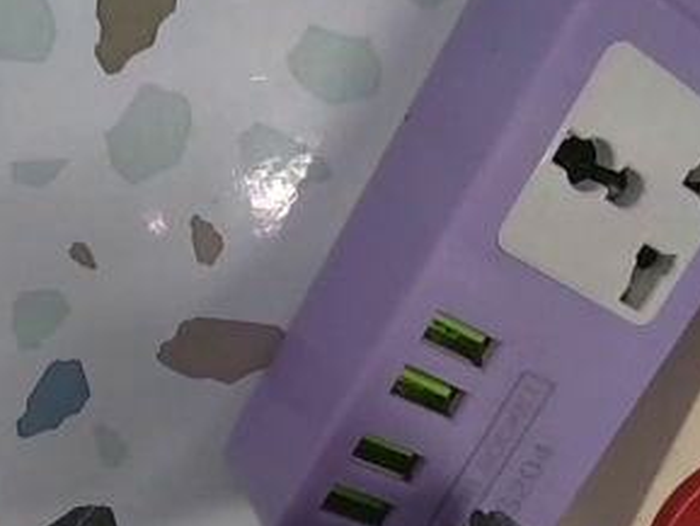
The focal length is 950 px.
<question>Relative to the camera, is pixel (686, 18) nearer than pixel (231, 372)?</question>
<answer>yes</answer>
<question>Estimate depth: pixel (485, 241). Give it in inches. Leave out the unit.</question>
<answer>5.5</answer>
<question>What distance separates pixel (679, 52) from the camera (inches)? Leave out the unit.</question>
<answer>5.5</answer>
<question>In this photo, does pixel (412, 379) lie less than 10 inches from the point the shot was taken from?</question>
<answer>yes</answer>
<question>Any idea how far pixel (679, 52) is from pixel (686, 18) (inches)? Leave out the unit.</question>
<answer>0.2</answer>
